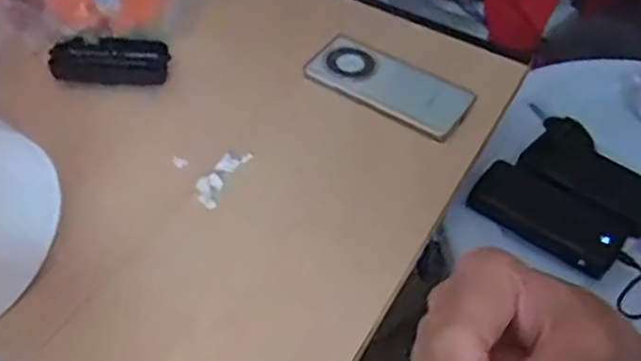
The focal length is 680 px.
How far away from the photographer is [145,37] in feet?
2.246

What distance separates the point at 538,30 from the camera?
1.354 meters

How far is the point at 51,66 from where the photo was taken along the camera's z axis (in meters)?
0.653

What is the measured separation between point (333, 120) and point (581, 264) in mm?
290

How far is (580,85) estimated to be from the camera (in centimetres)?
91.7

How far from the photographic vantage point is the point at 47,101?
62.0 centimetres

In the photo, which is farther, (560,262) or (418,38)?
(418,38)

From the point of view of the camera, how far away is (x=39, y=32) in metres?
0.638

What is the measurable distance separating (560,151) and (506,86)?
10.6 centimetres

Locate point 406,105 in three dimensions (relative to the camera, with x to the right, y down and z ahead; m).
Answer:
(0.084, -0.072, 0.681)

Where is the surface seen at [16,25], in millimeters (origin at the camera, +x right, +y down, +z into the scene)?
(-278, -140, 623)

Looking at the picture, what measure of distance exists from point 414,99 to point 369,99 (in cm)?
4.5

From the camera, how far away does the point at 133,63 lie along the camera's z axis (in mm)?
672

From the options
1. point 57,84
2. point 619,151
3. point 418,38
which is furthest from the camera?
point 619,151

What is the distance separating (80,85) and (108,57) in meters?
0.041

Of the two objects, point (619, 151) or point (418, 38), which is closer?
point (418, 38)

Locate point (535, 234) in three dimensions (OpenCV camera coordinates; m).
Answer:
(0.220, 0.057, 0.698)

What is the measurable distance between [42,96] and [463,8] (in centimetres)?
86.4

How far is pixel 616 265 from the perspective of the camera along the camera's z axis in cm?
68.7

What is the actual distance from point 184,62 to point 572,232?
43.4cm

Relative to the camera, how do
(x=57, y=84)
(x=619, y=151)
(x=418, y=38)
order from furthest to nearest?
(x=619, y=151) → (x=418, y=38) → (x=57, y=84)

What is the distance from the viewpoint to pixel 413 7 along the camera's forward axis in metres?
1.318
